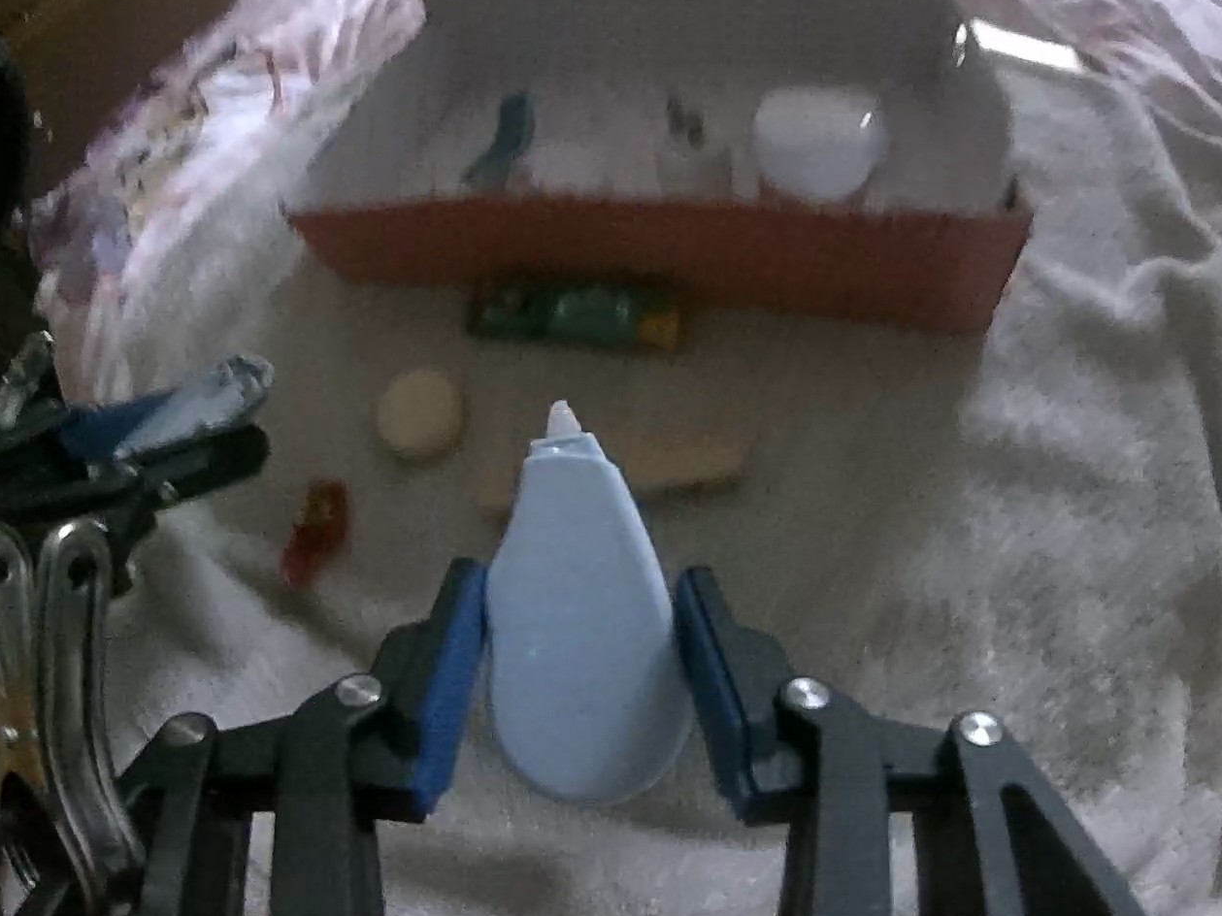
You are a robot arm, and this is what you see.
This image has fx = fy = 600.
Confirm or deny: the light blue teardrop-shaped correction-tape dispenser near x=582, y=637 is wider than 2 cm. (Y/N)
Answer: Y.
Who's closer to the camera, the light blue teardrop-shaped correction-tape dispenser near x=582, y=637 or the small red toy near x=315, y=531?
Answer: The light blue teardrop-shaped correction-tape dispenser.
